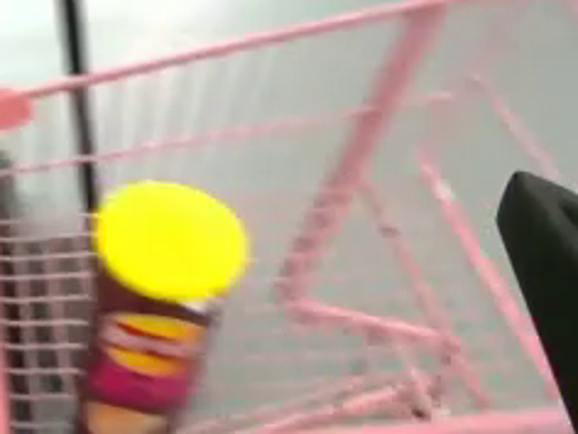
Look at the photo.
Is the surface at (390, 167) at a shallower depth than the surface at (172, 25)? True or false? True.
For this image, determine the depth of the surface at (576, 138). About 1.86 m.
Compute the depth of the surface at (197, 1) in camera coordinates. About 2.06 m.
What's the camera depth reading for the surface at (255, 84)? About 1.83 m.
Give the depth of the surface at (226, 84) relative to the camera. About 1.82 m.
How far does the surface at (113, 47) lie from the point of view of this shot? About 1.90 m.
